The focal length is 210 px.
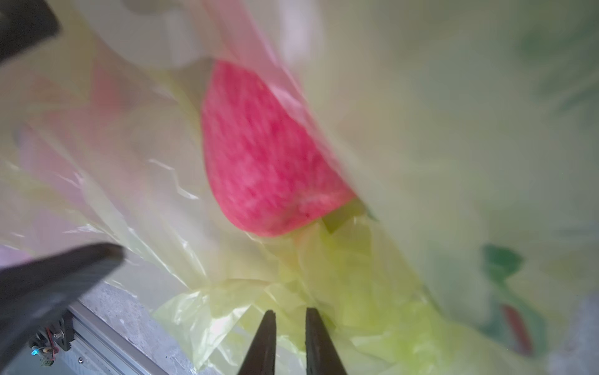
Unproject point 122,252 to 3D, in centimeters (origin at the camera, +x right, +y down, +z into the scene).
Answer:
(-5.4, 1.6, 6.7)

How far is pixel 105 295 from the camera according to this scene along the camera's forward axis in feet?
0.915

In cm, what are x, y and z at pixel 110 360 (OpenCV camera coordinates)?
(-26.3, 22.1, 30.5)

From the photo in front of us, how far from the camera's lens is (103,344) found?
1.003 ft

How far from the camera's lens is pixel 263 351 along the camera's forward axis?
0.069 meters

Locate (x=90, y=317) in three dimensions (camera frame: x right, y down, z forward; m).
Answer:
(-0.297, 0.164, 0.310)

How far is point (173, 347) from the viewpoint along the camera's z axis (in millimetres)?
239

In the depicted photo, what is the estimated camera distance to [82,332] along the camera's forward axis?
32.5 cm

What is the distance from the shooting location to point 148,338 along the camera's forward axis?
25.7 cm

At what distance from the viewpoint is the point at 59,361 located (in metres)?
0.375

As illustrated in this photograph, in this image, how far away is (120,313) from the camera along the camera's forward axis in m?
0.272

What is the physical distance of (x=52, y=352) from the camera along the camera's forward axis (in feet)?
1.170
